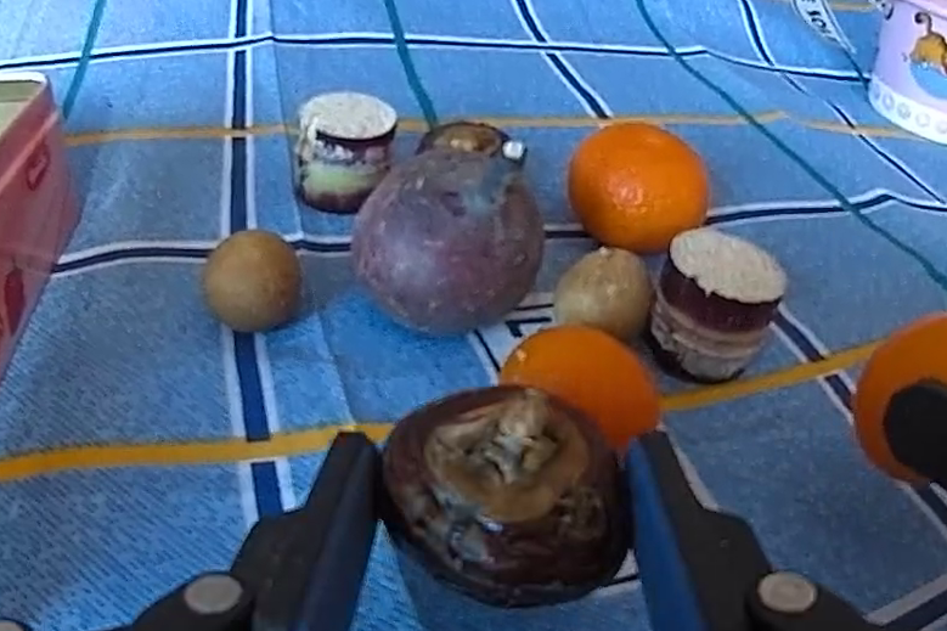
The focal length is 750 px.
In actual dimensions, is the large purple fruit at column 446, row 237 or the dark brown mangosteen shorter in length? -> the dark brown mangosteen
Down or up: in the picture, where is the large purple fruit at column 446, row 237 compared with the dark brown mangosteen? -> up
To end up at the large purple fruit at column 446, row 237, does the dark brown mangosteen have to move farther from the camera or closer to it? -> farther
